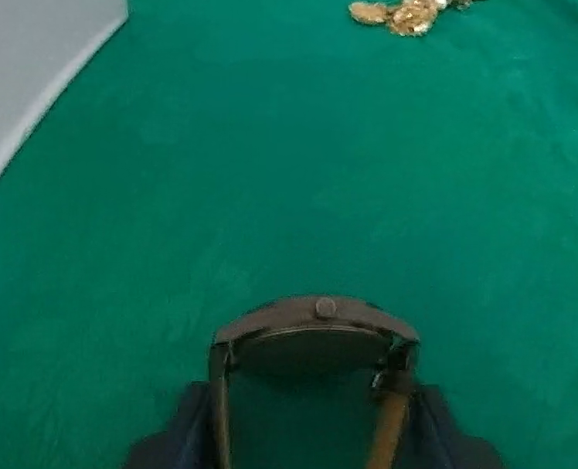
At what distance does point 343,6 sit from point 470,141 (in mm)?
137

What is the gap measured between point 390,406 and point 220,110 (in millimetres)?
142

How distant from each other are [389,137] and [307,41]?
0.279ft

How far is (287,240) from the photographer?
0.515 ft

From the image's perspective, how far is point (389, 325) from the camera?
113 millimetres

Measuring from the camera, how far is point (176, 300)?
140mm

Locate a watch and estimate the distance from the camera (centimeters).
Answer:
(316,351), 11.6 centimeters

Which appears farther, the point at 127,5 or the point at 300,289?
the point at 127,5

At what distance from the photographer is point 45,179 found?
0.556 ft

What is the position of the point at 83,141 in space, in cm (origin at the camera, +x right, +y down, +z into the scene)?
(-8.7, -4.0, 18.4)

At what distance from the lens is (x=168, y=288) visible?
14.3 centimetres

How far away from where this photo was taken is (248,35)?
242 millimetres

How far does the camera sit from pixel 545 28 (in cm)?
29.1

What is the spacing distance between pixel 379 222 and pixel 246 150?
60 mm

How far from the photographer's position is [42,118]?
0.194 metres

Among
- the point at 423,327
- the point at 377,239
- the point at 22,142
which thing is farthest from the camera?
the point at 22,142

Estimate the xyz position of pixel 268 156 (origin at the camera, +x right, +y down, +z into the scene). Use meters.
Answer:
(-0.008, -0.030, 0.182)

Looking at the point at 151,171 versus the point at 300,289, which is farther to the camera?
the point at 151,171
